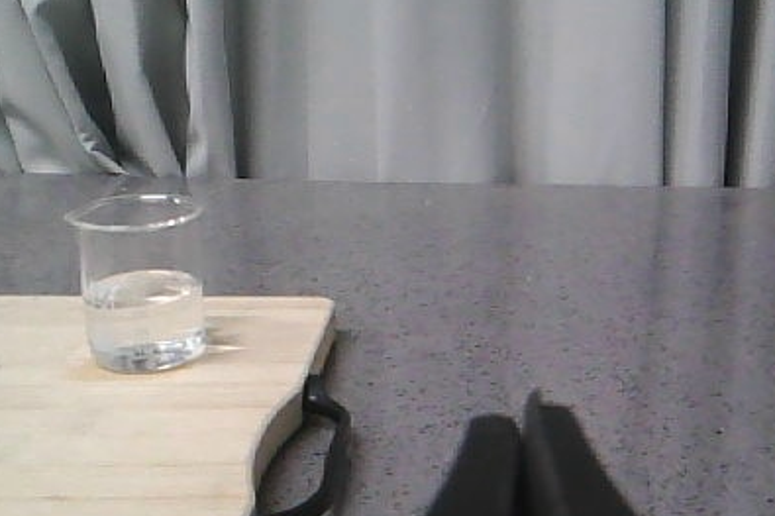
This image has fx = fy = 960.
Projected onto the approach axis, the distance from the fingertips to the black handle located at (301, 471) comes to 19.4 centimeters.
